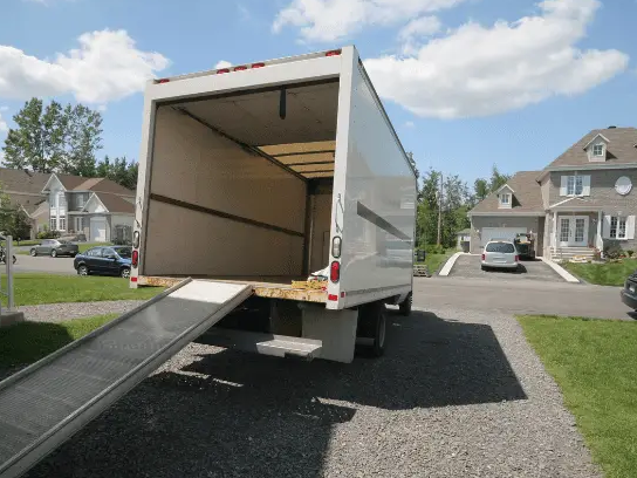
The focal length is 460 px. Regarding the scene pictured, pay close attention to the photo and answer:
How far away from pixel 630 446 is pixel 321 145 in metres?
6.18

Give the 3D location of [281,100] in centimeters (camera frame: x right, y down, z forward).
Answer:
(-40, -150, 502)

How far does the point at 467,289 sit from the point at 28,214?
174 feet

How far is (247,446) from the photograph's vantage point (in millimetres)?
3637

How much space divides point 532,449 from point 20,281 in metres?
15.1

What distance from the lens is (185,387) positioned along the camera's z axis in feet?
16.4

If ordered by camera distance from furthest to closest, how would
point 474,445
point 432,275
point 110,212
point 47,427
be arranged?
point 110,212 → point 432,275 → point 474,445 → point 47,427

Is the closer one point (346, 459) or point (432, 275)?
point (346, 459)

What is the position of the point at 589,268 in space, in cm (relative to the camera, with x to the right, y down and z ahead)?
(1411, 157, 2410)

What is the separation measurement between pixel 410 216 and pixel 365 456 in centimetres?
583

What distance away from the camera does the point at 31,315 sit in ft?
26.9

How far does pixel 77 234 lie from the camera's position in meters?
48.5

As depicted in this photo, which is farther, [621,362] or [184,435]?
[621,362]

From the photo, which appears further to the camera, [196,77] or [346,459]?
[196,77]

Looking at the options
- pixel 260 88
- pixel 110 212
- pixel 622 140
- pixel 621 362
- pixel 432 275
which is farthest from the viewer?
pixel 110 212

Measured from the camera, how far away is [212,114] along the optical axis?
581 centimetres

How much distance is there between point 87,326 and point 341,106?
5.74 metres

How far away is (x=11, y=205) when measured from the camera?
4665cm

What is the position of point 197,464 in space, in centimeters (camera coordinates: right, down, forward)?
(-90, 166, 331)

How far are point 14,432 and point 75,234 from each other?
53.1 meters

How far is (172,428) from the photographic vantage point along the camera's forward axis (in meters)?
3.92

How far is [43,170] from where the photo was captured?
7066 centimetres

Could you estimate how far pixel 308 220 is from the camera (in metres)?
11.0
